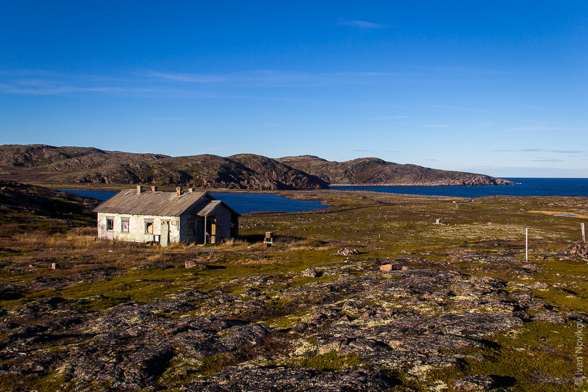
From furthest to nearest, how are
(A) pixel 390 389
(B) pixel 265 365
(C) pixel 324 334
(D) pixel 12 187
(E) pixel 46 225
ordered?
(D) pixel 12 187
(E) pixel 46 225
(C) pixel 324 334
(B) pixel 265 365
(A) pixel 390 389

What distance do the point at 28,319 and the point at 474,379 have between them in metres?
16.9

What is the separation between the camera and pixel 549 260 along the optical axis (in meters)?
23.6

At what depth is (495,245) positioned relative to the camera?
37.6m

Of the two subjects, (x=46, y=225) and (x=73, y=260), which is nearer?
(x=73, y=260)

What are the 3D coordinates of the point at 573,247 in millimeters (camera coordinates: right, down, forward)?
(18721, 3456, 25109)

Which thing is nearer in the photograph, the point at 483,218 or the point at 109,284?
the point at 109,284

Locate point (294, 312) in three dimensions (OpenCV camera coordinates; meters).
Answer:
(0.04, 4.92, 15.84)

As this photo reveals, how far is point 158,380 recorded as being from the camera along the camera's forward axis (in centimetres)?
1006

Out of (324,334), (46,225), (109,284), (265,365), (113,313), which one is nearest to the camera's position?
(265,365)

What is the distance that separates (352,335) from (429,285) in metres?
7.22

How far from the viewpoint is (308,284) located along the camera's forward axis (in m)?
20.5

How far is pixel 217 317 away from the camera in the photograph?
15.6 meters

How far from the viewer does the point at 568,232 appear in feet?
189

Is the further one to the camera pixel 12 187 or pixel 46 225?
pixel 12 187

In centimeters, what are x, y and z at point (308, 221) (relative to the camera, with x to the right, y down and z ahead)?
(295, 509, 7569)

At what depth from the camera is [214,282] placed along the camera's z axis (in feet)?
75.2

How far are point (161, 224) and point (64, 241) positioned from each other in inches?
406

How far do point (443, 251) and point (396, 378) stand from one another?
26198 millimetres

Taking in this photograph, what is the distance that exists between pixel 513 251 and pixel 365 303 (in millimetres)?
19958

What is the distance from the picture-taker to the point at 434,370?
30.7ft

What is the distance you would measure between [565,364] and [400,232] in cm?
5106

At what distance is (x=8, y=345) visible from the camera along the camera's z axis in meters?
12.9
